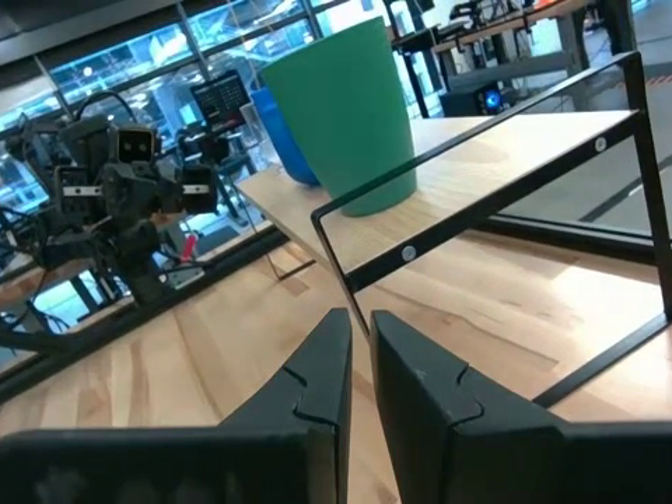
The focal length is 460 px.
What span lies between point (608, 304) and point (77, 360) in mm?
677

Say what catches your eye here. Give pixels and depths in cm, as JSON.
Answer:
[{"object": "dark green cup", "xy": [350, 119], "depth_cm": 24.9}]

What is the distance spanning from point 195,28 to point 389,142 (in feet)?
13.61

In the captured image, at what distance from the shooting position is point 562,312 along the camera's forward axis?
14.26 inches

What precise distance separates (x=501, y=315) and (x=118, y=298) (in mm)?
655

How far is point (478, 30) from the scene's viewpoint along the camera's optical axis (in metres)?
3.34

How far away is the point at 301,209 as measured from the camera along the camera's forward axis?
0.35m

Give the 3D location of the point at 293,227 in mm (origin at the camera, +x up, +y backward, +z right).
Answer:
(17, -322, -30)

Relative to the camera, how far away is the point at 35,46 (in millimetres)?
3430

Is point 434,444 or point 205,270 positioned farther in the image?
point 205,270

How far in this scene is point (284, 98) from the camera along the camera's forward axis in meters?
0.26

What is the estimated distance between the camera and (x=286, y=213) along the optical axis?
359 millimetres

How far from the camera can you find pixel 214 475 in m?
0.03

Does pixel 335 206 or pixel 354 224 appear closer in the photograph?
pixel 335 206

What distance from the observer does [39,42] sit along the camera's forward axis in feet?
11.26

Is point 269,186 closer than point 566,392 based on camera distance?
No

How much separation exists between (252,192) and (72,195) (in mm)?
216

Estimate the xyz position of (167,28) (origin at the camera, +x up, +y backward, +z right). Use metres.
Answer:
(1.859, -3.728, -1.404)
